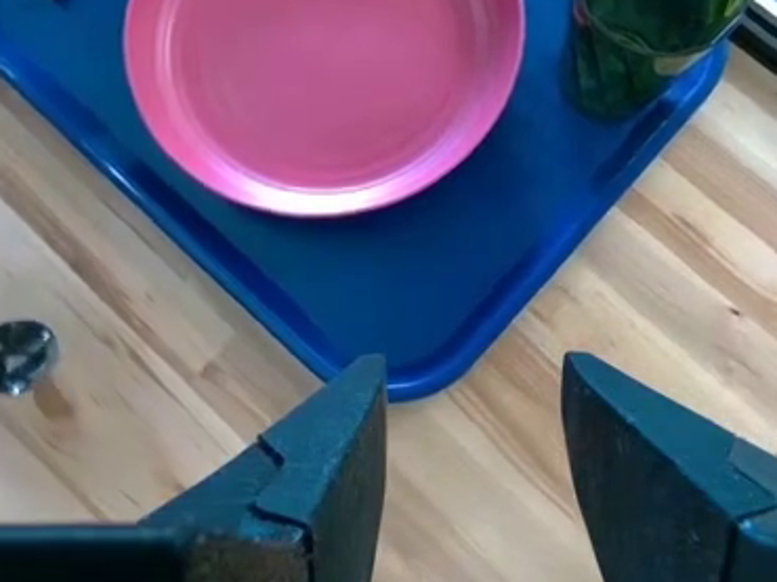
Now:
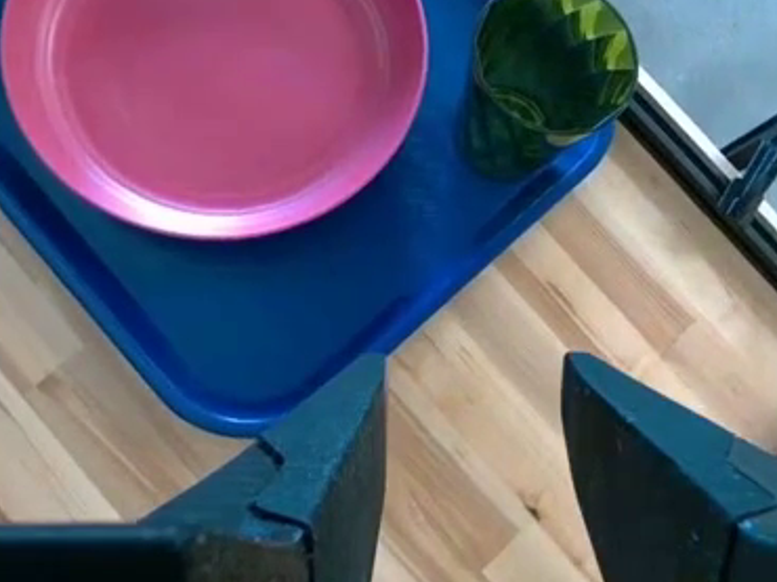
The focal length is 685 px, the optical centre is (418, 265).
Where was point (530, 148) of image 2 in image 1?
[641, 78]
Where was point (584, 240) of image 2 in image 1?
[709, 168]
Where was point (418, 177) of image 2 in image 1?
[529, 129]
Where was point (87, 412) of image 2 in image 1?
[247, 393]
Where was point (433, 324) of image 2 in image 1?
[564, 273]
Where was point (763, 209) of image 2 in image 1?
out of view
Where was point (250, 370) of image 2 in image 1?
[391, 338]
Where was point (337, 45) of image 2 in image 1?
[430, 11]
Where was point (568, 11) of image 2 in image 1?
out of view
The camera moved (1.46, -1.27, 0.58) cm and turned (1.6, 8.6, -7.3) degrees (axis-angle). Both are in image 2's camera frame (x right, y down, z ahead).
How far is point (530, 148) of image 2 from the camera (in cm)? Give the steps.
Same point in image 1: (641, 78)
Lens distortion: small
Corrected for the turn = (641, 78) rotated by (-1.6, -8.6, 7.3) degrees = (550, 127)
Shift in y = 127 - 148 = -21 px
Pixels from centre = 127 - 265 = -138 px
Depth = (focal length · move down - pixels from centre · move ahead) / shift = (685 · (-1.27) - (-138) · 0.58) / (-21) = (-869.95 - (-80.04)) / (-21) = -789.91 / (-21) = 37.6 cm
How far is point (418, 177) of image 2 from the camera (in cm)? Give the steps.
Same point in image 1: (529, 129)
Lens distortion: small
Corrected for the turn = (529, 129) rotated by (-1.6, -8.6, 7.3) degrees = (440, 159)
Shift in x = 440 - 418 = 22 px
Pixels from centre = 440 - 418 = 22 px
Depth = (focal length · move right - pixels from centre · move ahead) / shift = (685 · 1.46 - 22 · 0.58) / 22 = (1000.1 - 12.76) / 22 = 987.34 / 22 = 44.9 cm
